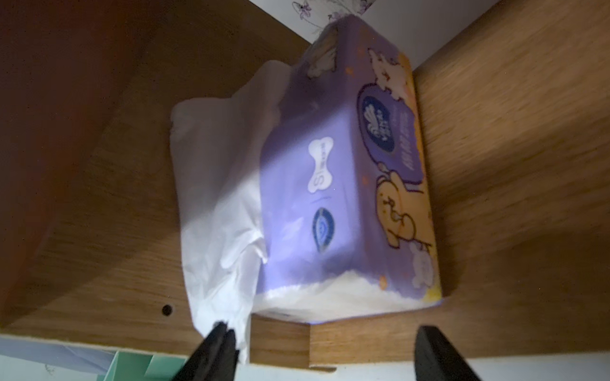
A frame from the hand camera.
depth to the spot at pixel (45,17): 3.6in
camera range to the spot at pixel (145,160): 7.4in
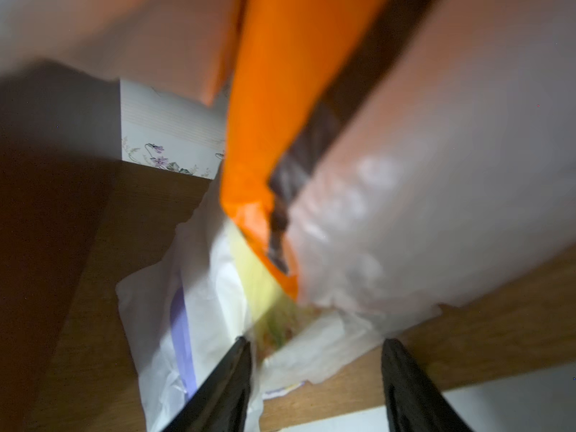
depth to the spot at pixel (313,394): 5.3in
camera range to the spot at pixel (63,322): 7.5in
